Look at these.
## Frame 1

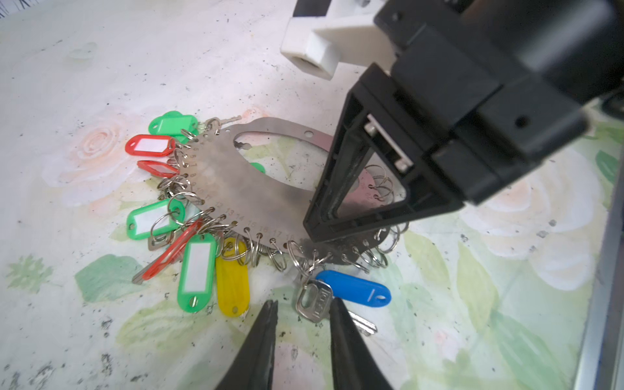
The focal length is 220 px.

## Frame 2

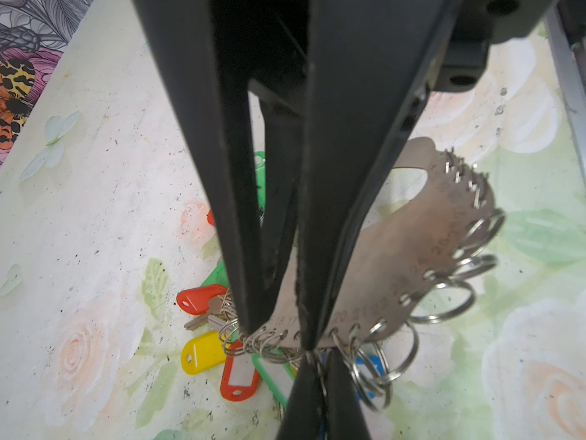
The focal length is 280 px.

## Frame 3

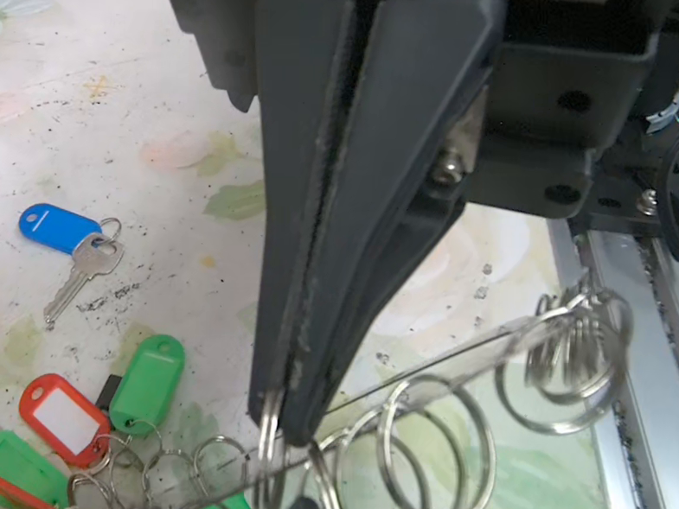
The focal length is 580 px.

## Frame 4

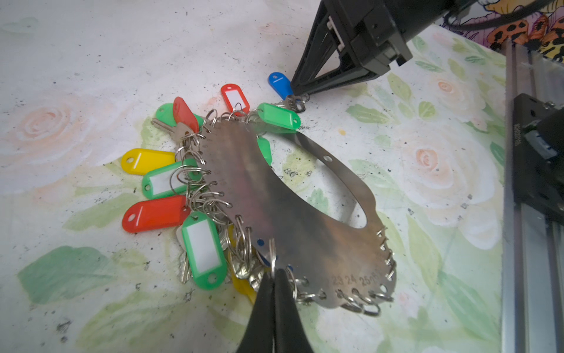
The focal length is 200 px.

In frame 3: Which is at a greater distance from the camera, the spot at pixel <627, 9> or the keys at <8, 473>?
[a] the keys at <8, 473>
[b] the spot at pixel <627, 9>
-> a
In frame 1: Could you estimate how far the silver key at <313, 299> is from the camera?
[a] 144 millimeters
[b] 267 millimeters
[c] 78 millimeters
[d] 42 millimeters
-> a
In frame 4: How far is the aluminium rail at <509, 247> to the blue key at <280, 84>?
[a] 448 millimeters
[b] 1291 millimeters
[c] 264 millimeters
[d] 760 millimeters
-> c
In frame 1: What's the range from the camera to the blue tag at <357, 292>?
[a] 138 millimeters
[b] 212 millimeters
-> a
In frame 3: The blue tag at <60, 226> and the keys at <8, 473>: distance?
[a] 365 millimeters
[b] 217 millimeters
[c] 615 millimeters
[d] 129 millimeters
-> d
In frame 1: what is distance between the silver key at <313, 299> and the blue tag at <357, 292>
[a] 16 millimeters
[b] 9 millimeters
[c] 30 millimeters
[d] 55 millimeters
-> c
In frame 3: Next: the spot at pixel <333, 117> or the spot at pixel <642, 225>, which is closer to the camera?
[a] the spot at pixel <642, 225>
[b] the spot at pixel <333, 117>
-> b
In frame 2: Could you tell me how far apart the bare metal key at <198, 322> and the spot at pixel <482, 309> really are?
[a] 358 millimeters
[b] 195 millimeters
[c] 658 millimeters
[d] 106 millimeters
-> b
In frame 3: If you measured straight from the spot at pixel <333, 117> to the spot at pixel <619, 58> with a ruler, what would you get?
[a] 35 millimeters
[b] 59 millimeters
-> b
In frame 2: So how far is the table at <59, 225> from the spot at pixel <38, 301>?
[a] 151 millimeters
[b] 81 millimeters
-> b
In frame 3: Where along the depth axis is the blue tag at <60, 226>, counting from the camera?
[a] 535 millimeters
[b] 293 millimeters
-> b
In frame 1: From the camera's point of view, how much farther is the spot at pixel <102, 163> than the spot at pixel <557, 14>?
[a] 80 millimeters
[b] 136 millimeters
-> b
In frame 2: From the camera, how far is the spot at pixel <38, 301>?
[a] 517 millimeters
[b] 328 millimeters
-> b
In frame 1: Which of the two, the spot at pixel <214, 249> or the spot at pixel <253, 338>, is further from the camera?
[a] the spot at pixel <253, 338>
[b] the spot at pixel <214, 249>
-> b
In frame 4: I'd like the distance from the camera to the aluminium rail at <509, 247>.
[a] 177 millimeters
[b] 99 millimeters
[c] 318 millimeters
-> a
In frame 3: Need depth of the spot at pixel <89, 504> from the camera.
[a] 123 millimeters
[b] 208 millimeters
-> b
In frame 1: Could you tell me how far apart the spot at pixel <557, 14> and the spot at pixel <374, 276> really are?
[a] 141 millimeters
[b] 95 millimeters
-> a
